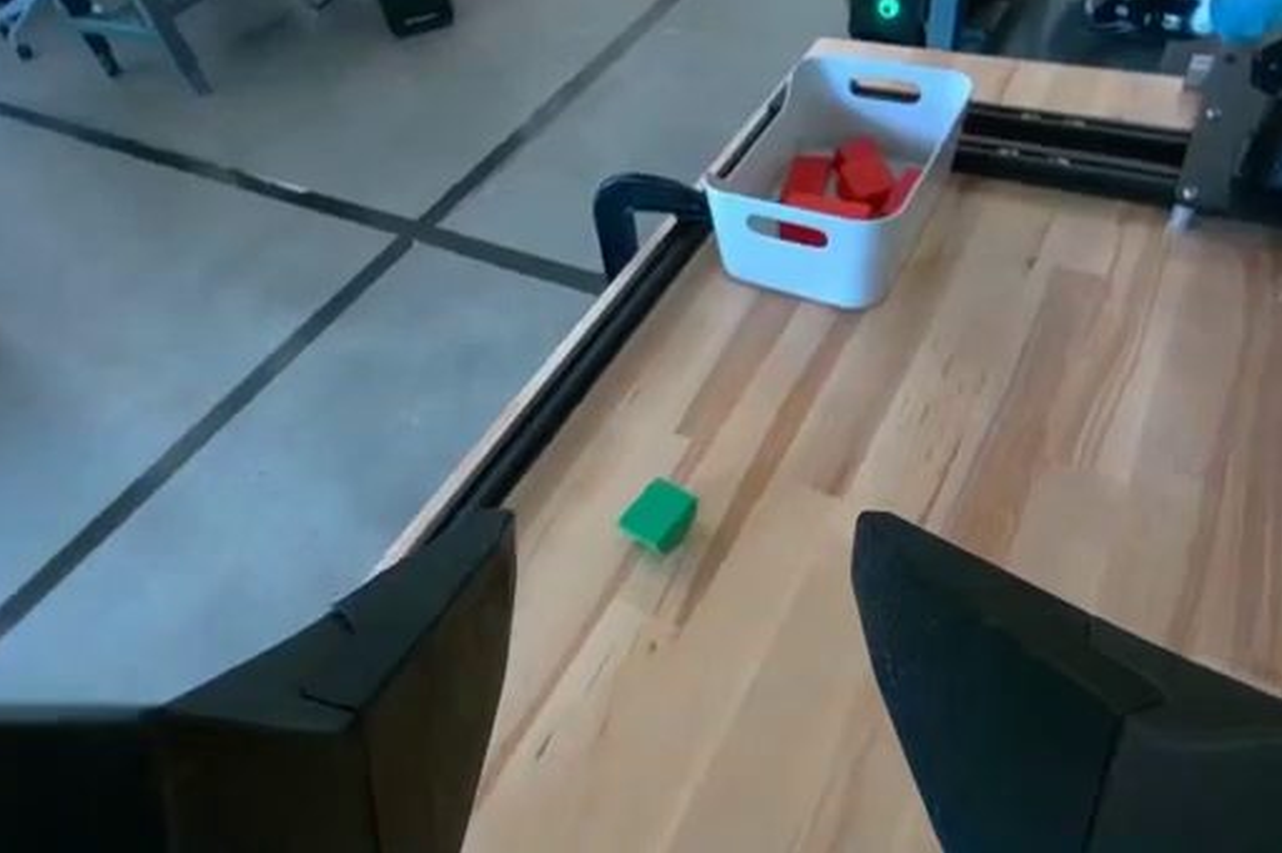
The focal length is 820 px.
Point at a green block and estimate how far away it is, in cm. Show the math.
Location: (658, 515)
Endpoints: (643, 541), (679, 486)
Span in pixels = sqrt((679 - 643)**2 + (541 - 486)**2) = 66 px
Physical span ~ 3.8 cm
Depth = focal length * physical span / span in pixels = 820 * 3.8 / 66 = 47.2 cm
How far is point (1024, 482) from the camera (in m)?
0.458
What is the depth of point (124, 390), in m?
2.031
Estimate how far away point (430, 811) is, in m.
0.071
